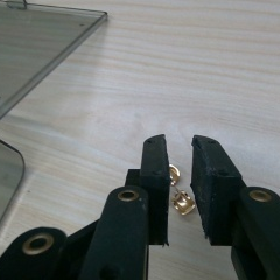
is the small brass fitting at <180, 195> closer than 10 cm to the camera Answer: nope
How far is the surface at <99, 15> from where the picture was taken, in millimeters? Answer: 204 mm from the camera.
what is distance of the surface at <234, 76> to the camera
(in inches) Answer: Looks like 6.1 in.
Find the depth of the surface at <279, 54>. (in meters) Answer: That's 0.154 m.
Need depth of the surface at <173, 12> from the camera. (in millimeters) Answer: The depth is 189 mm.
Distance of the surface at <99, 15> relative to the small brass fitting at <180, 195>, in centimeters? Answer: 15.8 cm or so.
